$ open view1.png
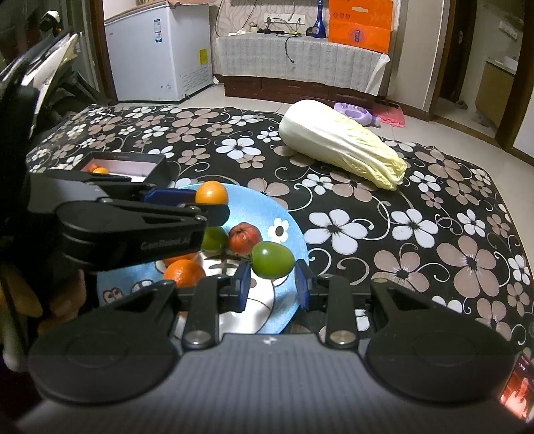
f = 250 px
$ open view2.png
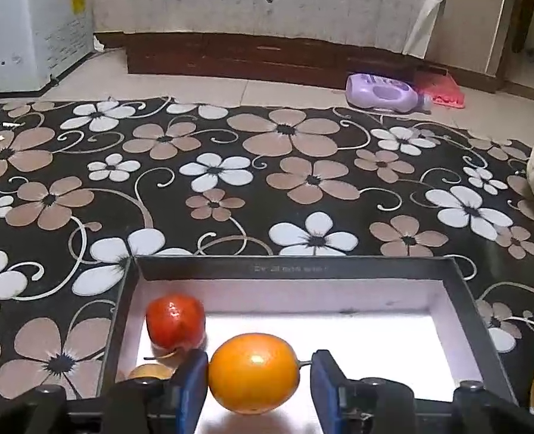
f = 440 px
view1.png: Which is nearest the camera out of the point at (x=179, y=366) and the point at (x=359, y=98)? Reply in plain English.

Of the point at (x=179, y=366) and the point at (x=359, y=98), the shallower in depth is the point at (x=179, y=366).

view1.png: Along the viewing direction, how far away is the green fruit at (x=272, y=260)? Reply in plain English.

The camera sees the green fruit at (x=272, y=260) at a depth of 5.6 inches.

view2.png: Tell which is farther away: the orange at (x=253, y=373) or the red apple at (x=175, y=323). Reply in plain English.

Of the orange at (x=253, y=373) and the red apple at (x=175, y=323), the one sitting further away is the red apple.

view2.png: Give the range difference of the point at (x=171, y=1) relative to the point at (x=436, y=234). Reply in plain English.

Measured from the camera, the point at (x=171, y=1) sits behind the point at (x=436, y=234) by 48.0 inches.

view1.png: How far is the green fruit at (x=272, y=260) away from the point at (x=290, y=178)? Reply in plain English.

The actual distance between the green fruit at (x=272, y=260) and the point at (x=290, y=178) is close to 9.0 inches.

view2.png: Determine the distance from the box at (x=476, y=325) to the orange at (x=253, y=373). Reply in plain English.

The actual distance between the box at (x=476, y=325) and the orange at (x=253, y=373) is close to 4.9 inches.

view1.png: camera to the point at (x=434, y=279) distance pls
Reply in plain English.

As far as I can tell, the point at (x=434, y=279) is 9.0 inches from the camera.

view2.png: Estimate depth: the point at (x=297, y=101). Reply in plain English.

The camera sees the point at (x=297, y=101) at a depth of 63.0 inches.

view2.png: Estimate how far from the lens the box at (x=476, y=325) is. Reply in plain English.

The box at (x=476, y=325) sits 7.9 inches from the camera.

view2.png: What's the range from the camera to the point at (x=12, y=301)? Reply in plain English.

The point at (x=12, y=301) has a depth from the camera of 9.4 inches.

